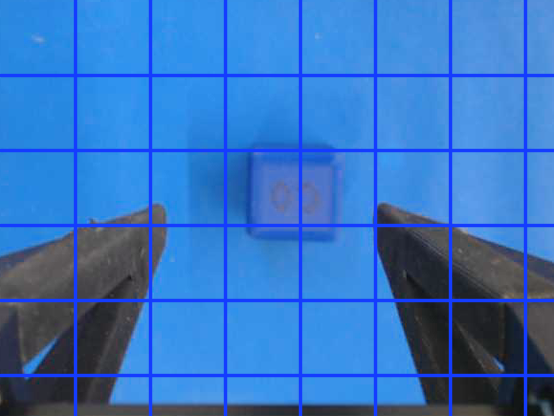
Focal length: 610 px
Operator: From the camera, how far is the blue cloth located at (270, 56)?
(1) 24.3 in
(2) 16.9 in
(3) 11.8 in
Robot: (3)
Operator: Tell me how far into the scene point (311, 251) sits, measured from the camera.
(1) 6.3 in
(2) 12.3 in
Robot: (2)
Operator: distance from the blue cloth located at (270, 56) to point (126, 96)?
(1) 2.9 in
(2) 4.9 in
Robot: (1)
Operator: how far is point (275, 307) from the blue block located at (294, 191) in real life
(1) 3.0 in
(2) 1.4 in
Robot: (1)
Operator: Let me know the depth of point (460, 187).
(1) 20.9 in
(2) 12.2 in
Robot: (2)
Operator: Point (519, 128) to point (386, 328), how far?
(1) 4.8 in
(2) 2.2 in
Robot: (1)
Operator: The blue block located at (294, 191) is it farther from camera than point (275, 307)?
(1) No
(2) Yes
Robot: (1)
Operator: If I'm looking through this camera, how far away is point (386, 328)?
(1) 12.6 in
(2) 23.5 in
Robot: (1)
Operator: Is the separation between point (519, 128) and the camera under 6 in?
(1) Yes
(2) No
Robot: (2)
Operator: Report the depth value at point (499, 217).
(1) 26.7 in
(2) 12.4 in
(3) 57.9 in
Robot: (2)
